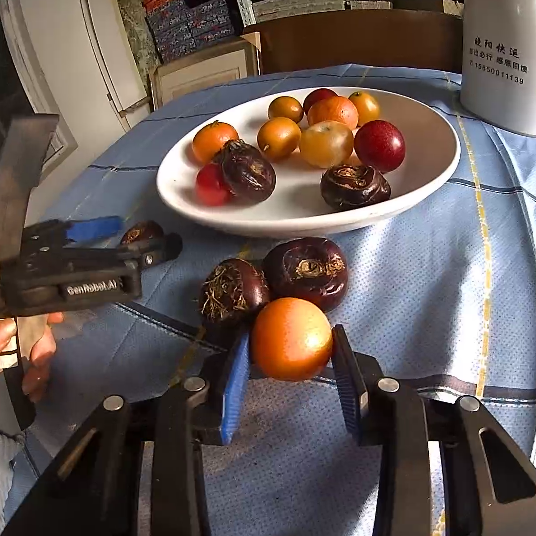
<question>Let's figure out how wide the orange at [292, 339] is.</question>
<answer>33 millimetres</answer>
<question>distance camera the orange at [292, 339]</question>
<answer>103 millimetres</answer>
